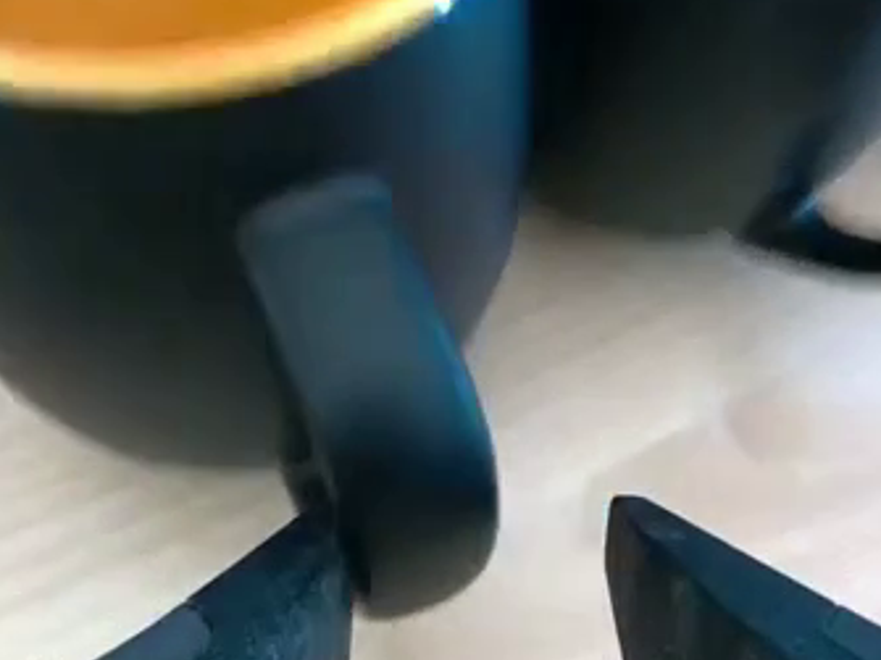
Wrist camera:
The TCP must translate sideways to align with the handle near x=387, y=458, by 0.4 in to the left.
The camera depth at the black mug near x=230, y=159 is 3.6 in.
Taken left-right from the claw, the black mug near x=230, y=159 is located 1.1 in to the left.
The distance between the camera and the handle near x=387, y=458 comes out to 3.6 in.
